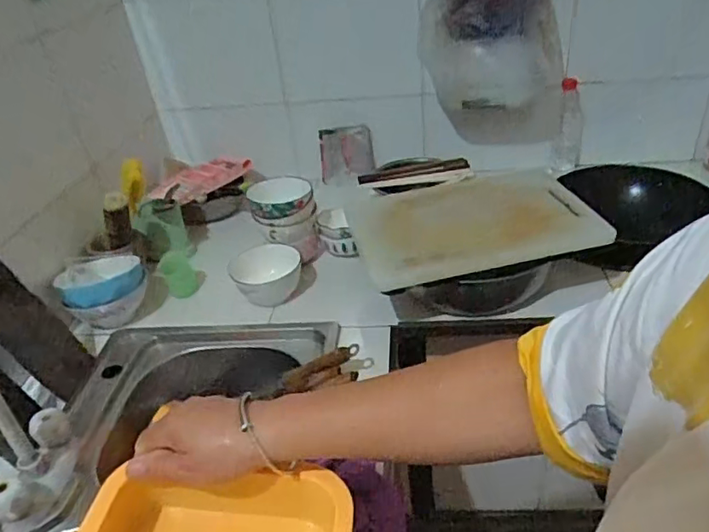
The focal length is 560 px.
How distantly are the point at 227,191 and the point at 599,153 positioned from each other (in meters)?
0.874

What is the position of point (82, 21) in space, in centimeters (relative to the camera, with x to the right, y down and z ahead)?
(-58.7, -52.8, 125.4)

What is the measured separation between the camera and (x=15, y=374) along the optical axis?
2.731ft

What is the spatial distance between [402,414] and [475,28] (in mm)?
979

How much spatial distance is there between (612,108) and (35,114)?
1.214 meters

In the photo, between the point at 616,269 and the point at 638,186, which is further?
the point at 638,186

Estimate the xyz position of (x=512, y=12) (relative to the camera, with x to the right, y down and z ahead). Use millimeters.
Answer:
(310, -496, 1090)

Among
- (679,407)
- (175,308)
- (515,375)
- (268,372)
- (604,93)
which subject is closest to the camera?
(679,407)

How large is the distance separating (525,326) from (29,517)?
758mm

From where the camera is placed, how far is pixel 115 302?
1.009m

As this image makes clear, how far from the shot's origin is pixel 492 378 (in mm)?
424

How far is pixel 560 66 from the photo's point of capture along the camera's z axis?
3.889 feet

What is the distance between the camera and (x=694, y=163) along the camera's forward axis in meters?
1.268

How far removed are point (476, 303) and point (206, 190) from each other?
0.732m

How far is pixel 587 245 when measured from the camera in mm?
855

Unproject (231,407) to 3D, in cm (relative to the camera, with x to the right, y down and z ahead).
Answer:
(-9.9, 11.4, 46.3)

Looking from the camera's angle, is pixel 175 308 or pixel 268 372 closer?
pixel 268 372

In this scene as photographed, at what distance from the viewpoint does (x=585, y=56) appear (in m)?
1.195

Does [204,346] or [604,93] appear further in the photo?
[604,93]

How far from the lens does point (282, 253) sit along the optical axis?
107.8cm

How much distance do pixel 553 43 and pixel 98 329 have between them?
102.5 cm

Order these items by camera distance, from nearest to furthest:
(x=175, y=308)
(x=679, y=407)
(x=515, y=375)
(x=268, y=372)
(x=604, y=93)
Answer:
(x=679, y=407) < (x=515, y=375) < (x=268, y=372) < (x=175, y=308) < (x=604, y=93)

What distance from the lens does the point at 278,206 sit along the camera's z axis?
1030 mm
